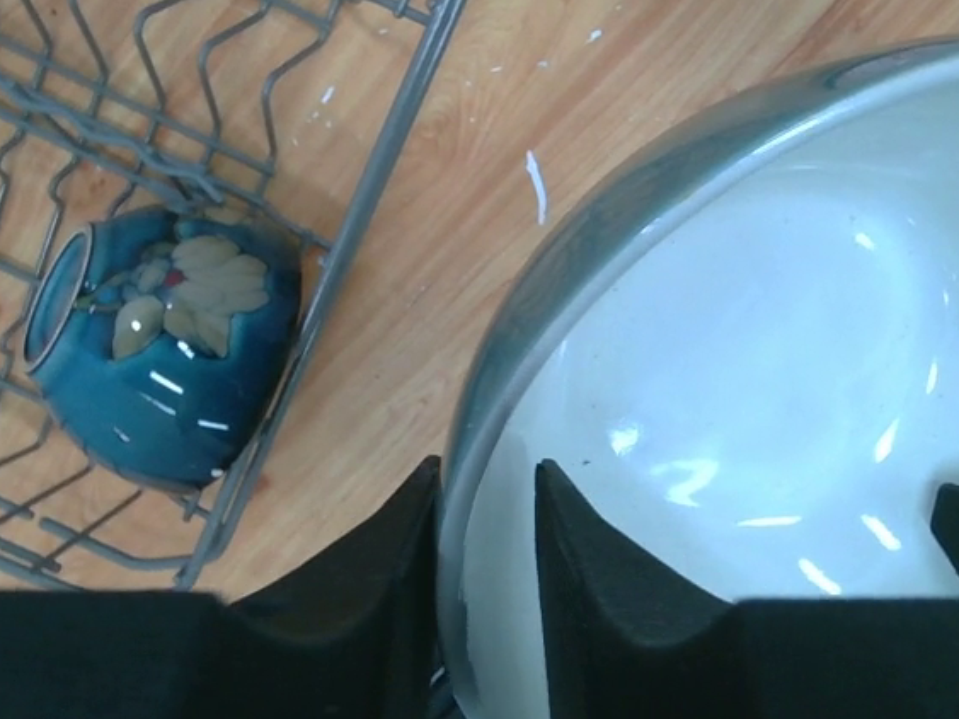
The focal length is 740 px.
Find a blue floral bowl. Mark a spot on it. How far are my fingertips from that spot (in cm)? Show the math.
Where the fingertips would meet: pixel (488, 467), depth ≈ 14.9 cm
Blue floral bowl: pixel (160, 334), depth ≈ 25.3 cm
Ahead = object depth − fingertip depth = 25.3 − 14.9 = 10.4 cm
Right of the fingertips ≈ -11.3 cm
Down from the fingertips ≈ -3.3 cm
Total distance = √(ahead² + right² + down²) = √(10.4² + (-11.3)² + (-3.3)²) = 15.7 cm
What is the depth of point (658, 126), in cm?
33.8
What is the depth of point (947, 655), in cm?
3.3
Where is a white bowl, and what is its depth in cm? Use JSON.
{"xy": [857, 307], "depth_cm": 17.0}
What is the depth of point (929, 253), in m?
0.159
